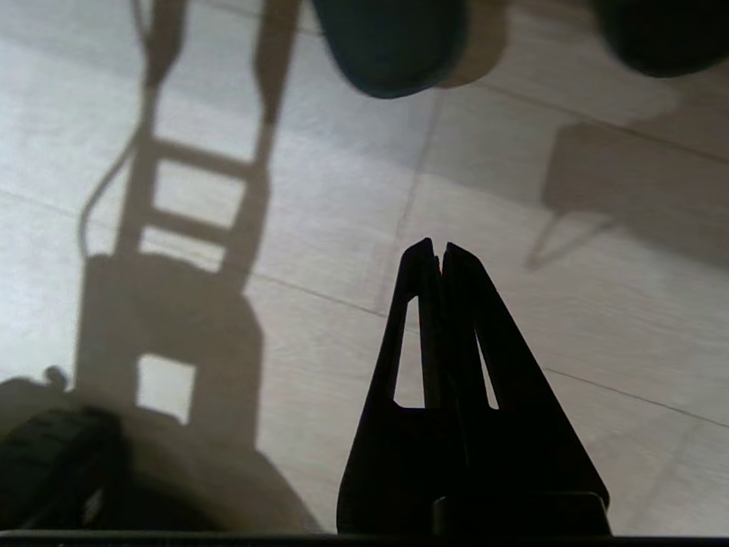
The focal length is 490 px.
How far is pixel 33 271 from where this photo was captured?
47.4 cm

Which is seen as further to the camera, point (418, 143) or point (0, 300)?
point (0, 300)

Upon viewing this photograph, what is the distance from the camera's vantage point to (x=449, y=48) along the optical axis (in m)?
0.249

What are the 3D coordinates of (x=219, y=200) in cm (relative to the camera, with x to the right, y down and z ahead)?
(-11.8, -5.9, 41.0)

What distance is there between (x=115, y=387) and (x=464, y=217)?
0.380m

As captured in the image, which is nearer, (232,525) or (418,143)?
(418,143)

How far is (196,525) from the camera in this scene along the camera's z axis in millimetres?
537

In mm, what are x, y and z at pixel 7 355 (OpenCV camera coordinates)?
(-357, 83, 516)

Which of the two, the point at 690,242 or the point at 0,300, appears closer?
the point at 690,242

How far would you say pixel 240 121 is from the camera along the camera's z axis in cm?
38.2

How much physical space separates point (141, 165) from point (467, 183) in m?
0.264

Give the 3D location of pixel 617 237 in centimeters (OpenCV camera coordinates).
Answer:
(18.8, -2.7, 34.8)

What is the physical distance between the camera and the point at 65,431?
45.1 centimetres

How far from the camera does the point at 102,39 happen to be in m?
0.383

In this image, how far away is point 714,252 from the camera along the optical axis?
336 millimetres

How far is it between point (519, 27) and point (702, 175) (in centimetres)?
16.2

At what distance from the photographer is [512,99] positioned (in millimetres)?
331

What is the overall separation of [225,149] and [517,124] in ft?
0.733

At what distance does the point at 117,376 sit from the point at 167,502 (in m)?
0.156

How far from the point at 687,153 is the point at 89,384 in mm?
563

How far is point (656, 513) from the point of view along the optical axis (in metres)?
0.421
